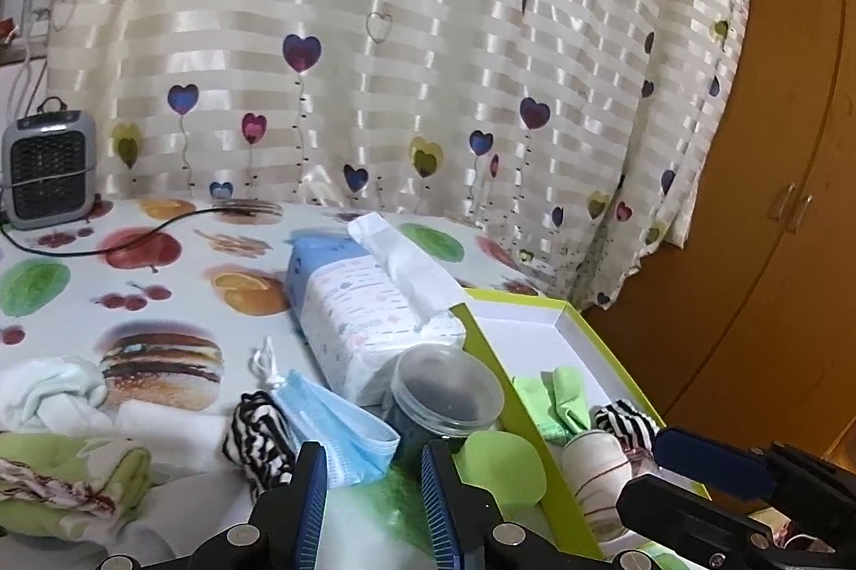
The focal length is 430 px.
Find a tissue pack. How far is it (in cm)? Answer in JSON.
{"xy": [358, 322], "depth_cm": 26.6}
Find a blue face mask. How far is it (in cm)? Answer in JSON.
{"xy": [358, 443], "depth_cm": 23.6}
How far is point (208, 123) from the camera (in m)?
0.53
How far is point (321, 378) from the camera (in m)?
0.31
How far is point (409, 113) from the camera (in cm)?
64.4
